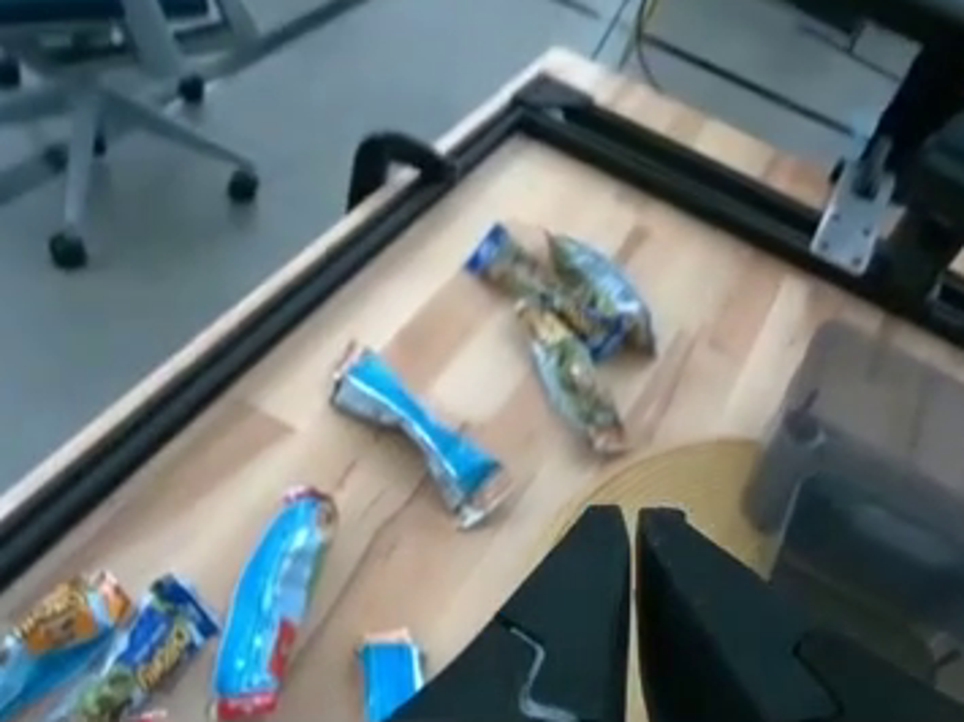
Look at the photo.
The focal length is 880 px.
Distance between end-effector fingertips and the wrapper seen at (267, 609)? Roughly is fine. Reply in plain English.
Straight-line range from the fingertips to the wrapper seen at (267, 609): 352 millimeters.

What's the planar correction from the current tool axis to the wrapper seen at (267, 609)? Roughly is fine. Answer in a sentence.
To line the gripper up with the wrapper seen at (267, 609) in its own frame, it should move 146 millimeters left and 186 millimeters down.

